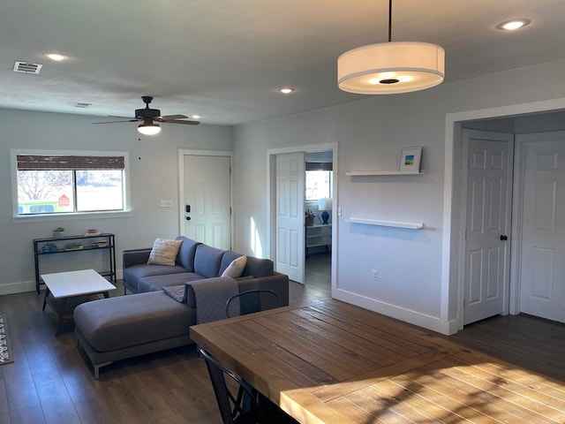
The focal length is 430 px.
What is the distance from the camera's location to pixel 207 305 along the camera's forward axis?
3.77 meters

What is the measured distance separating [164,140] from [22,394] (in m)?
4.61

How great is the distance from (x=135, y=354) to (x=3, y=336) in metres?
1.70

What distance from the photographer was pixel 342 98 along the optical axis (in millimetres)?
4941

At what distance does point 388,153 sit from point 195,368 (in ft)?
9.74

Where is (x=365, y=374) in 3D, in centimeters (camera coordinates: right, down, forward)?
(35, 68, 180)

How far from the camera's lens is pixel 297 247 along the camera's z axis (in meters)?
6.45

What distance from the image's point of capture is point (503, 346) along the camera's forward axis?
3.99 metres

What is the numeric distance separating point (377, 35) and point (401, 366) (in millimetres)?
2032

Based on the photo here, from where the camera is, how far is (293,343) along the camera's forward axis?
2162 mm

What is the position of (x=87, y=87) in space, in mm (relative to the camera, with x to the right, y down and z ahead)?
(-1983, -1263, 4379)

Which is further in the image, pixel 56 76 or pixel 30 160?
pixel 30 160

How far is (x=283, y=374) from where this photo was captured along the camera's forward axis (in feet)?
5.94

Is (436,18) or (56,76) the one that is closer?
(436,18)

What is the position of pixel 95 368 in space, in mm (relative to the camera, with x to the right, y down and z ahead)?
(-1454, 1220, 3348)

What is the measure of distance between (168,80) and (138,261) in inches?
102

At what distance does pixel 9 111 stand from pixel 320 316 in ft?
17.9

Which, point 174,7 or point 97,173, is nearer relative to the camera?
point 174,7

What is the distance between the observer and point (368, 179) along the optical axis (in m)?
5.00

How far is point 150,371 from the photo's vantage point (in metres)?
3.51

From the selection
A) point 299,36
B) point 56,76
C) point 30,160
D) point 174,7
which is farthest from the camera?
point 30,160

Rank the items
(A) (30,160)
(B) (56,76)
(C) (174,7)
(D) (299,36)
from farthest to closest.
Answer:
(A) (30,160) > (B) (56,76) > (D) (299,36) > (C) (174,7)

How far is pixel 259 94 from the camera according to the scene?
475cm
